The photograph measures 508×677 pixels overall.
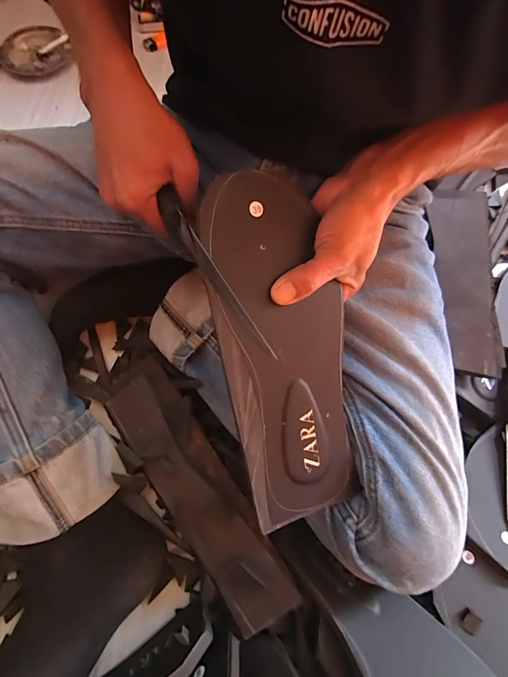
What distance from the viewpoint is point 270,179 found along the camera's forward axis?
25.8 centimetres

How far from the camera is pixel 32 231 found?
13.33 inches

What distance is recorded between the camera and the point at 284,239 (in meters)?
0.267

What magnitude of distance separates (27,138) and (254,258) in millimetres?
258

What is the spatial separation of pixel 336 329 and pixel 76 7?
11.36 inches

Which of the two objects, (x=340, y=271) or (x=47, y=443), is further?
(x=47, y=443)

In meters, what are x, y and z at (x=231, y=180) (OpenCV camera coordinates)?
(-0.016, -0.109, 0.247)

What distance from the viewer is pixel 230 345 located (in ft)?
0.849

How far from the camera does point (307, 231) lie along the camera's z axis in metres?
0.273

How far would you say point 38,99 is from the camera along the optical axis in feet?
1.904

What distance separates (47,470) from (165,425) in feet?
0.353

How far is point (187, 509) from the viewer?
0.345m

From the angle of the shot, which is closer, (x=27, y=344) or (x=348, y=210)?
(x=348, y=210)

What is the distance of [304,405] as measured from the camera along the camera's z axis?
27.7 cm

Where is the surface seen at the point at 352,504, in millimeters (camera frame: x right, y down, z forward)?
(80, 134, 290)

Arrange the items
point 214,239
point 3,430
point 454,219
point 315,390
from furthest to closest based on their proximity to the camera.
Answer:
point 454,219
point 3,430
point 315,390
point 214,239

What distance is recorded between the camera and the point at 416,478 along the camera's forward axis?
0.271 m

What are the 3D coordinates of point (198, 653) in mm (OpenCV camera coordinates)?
(-43, 245, 279)

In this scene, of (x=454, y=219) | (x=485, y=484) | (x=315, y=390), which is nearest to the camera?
(x=315, y=390)

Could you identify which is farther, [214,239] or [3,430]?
[3,430]

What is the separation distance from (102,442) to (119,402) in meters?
0.043

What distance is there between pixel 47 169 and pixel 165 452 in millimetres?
291

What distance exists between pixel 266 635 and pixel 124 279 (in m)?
0.404
